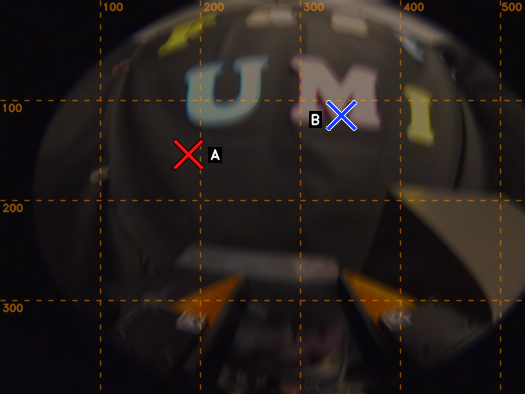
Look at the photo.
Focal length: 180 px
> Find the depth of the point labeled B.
52.8 centimeters.
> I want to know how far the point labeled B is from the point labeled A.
58.1 centimeters.
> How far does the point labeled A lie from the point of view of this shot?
62.5 centimeters.
